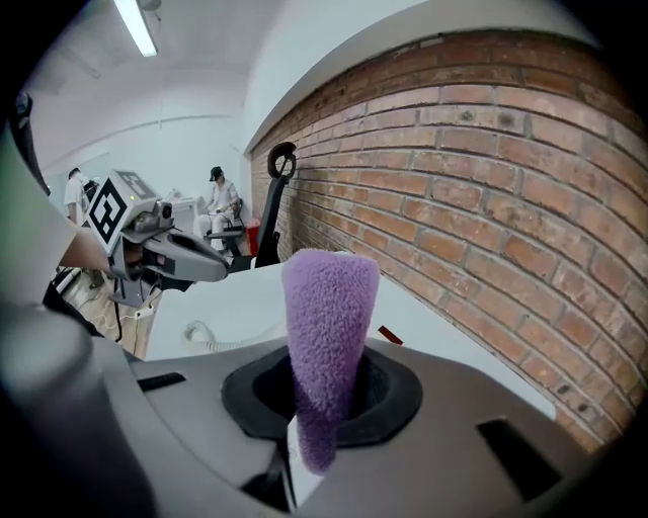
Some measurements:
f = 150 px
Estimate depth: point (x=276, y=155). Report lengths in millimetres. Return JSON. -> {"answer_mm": 556}
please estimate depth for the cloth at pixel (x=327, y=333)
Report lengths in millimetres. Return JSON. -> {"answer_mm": 58}
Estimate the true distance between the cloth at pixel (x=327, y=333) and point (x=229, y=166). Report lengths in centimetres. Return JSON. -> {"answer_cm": 321.9}
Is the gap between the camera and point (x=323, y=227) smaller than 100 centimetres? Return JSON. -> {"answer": true}
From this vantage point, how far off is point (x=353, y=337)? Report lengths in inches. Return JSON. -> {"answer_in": 2.4}
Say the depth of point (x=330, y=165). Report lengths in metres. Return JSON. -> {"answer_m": 0.577}
